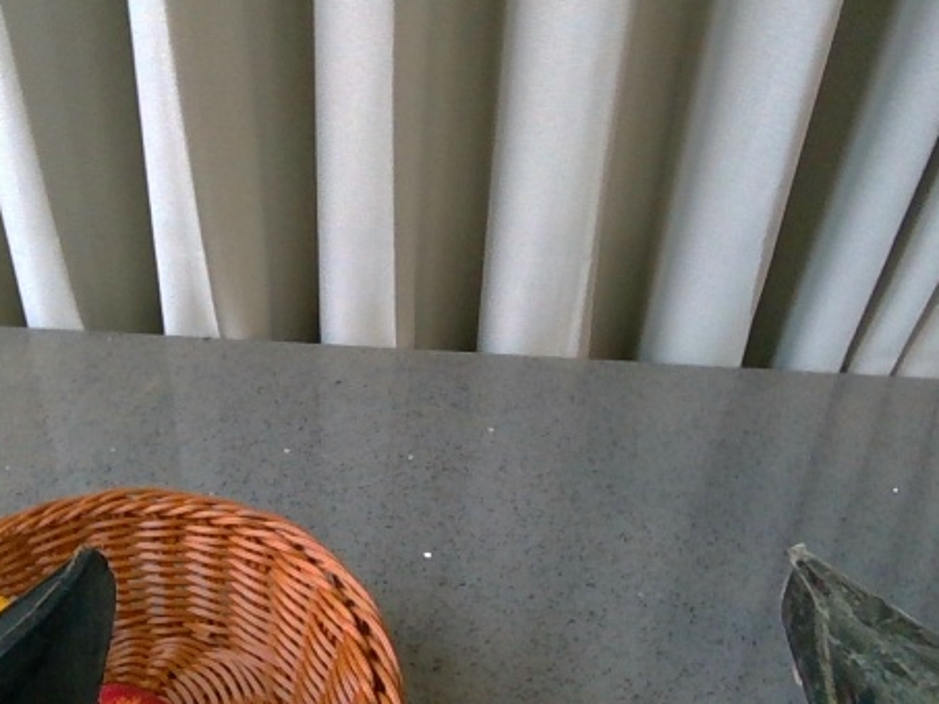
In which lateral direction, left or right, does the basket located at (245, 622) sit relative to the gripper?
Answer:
left
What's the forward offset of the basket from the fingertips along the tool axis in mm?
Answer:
207
